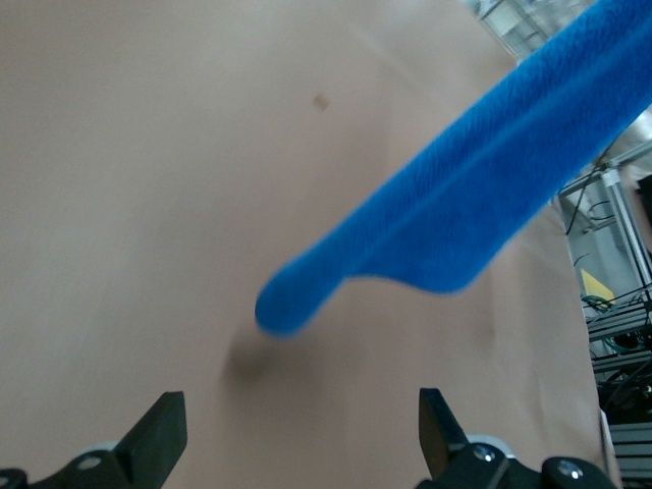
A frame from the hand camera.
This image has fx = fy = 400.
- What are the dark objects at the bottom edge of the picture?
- They are the black fingers of a gripper.
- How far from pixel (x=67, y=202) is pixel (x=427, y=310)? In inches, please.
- 17.9 in
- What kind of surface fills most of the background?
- A plain, light beige surface.
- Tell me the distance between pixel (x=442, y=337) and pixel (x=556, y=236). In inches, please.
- 23.6 in
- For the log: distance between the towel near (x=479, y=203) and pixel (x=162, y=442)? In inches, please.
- 9.0 in
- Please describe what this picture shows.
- A piece of blue fabric hangs down from the upper right over a plain beige surface, with two dark gripper fingers at the bottom edge and metal framing and cables along the right side.
